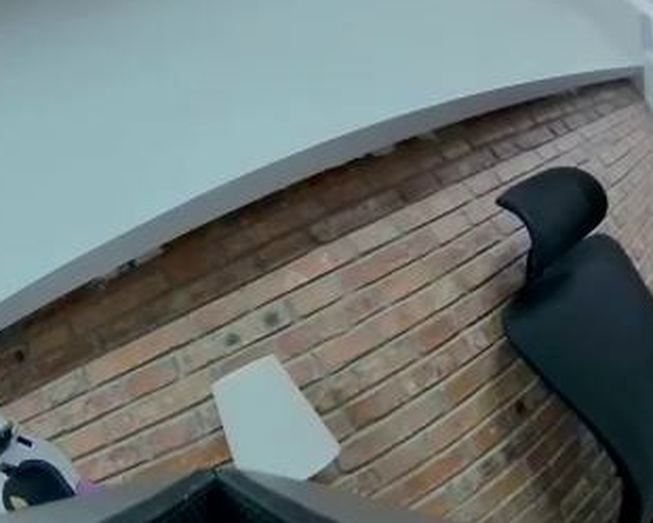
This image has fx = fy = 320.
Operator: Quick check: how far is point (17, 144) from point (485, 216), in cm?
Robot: ~112.6 centimetres
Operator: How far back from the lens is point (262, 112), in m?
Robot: About 0.620 metres.
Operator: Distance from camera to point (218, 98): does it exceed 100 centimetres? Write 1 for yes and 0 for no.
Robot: 0
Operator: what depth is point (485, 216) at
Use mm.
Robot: It's 813 millimetres away.
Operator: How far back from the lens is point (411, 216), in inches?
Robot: Looks like 30.0 inches.
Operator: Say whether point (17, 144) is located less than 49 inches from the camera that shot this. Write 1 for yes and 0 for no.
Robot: 1
